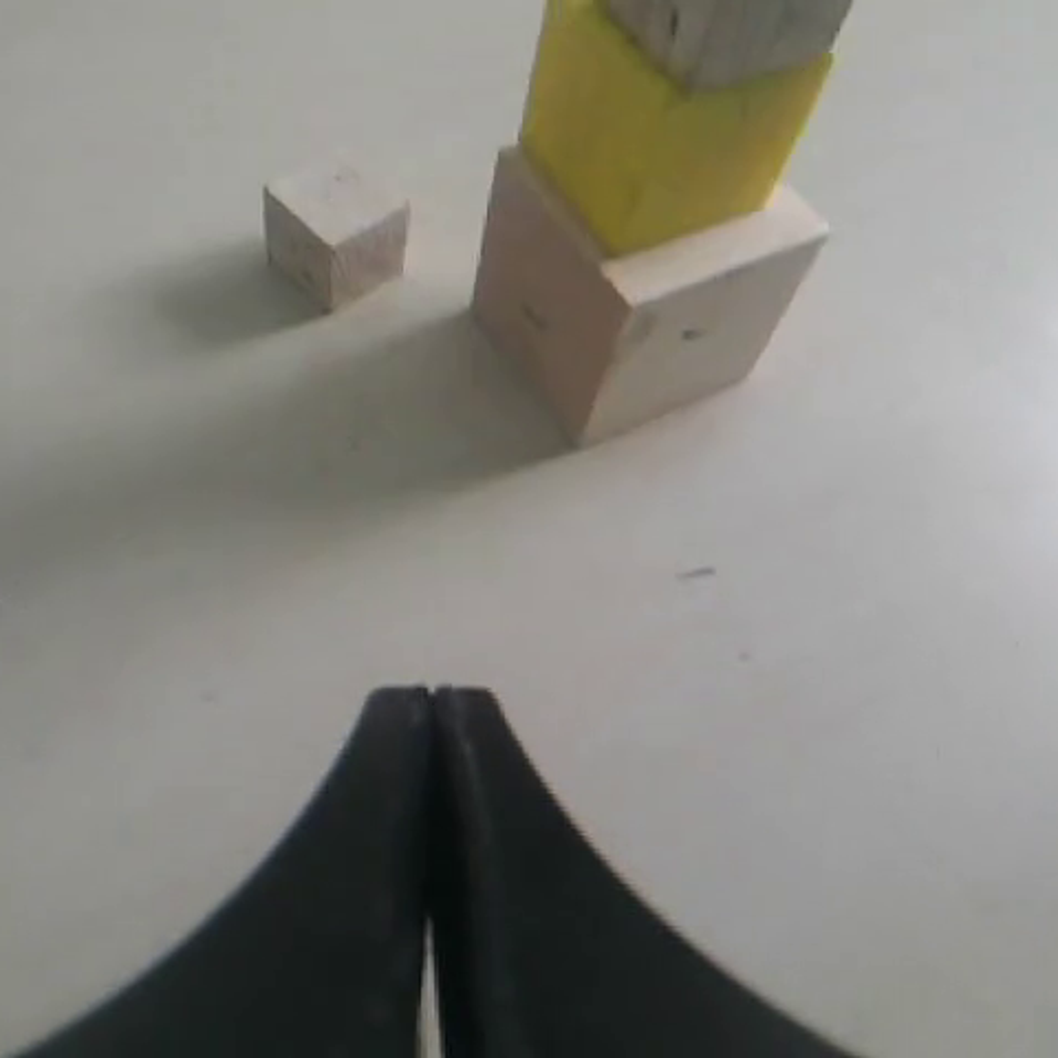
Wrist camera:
1. If you extend the line from the yellow cube @ (657, 164) through the small wood cube @ (338, 232) beyond the small wood cube @ (338, 232), does it keep heading left or right horizontally?
left
2. Split the photo with one vertical cut so the yellow cube @ (657, 164) and the small wood cube @ (338, 232) land in different parts: is the small wood cube @ (338, 232) in the left or right part?
left
